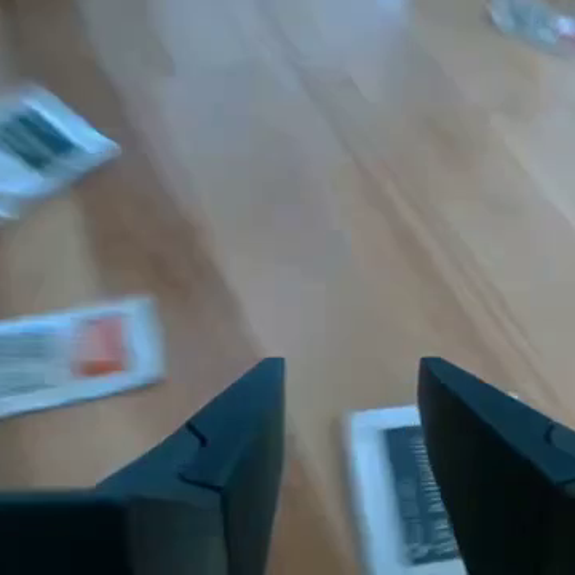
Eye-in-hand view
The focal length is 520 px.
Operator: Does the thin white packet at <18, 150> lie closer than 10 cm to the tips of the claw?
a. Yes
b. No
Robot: b. No
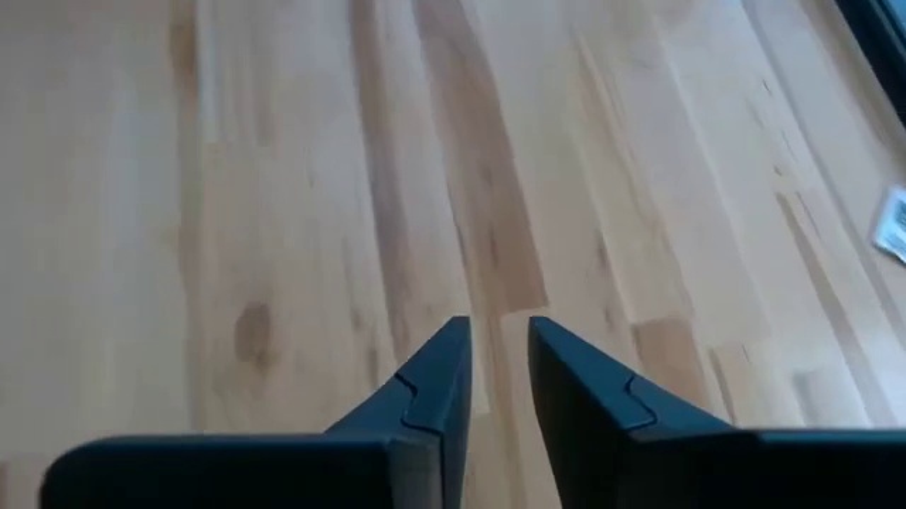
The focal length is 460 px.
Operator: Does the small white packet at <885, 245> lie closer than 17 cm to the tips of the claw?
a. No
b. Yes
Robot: a. No
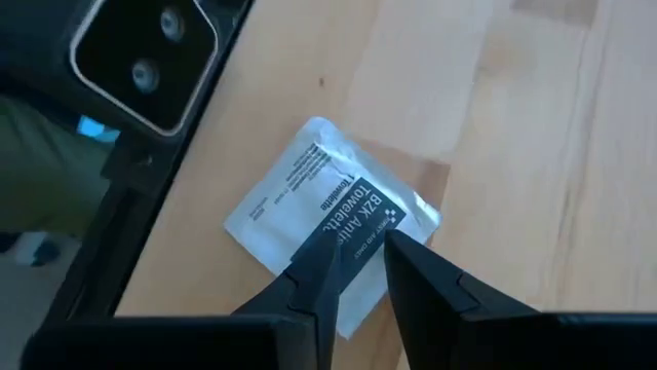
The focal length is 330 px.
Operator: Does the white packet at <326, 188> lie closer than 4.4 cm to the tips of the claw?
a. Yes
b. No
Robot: a. Yes
